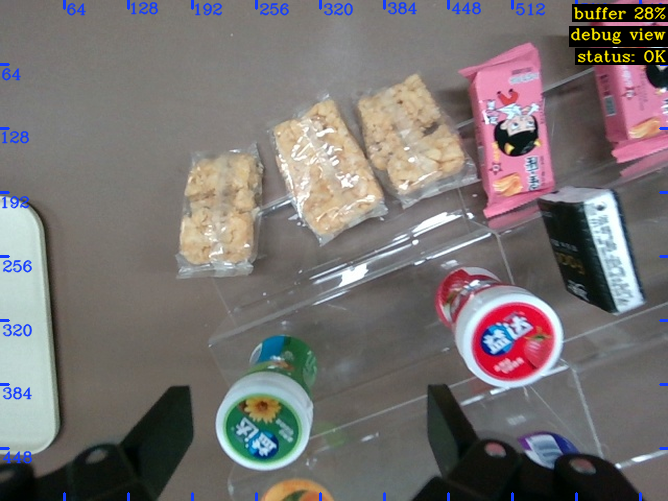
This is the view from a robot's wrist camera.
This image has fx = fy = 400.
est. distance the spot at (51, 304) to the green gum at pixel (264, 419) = 306 millimetres
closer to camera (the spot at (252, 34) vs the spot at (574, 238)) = the spot at (574, 238)
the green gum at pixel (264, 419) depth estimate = 230 millimetres
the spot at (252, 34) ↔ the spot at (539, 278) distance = 347 millimetres
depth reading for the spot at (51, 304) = 404 millimetres
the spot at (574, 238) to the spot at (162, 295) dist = 359 millimetres
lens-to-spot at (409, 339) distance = 395 millimetres
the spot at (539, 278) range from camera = 377 millimetres
